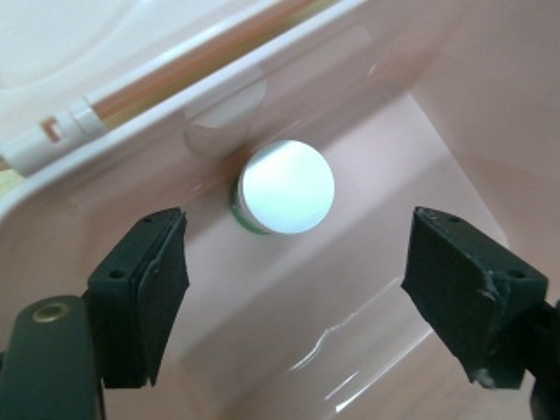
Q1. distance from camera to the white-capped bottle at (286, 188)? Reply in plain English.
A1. About 15.9 cm from the camera.

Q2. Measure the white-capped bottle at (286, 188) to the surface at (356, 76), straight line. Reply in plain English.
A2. 10.6 cm or so.

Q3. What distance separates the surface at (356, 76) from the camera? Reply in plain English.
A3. The depth is 22.6 cm.

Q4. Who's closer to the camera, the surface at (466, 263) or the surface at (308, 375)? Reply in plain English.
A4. Looks like the surface at (466, 263).

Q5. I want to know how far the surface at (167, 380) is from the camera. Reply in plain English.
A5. I'd say 19.0 cm.

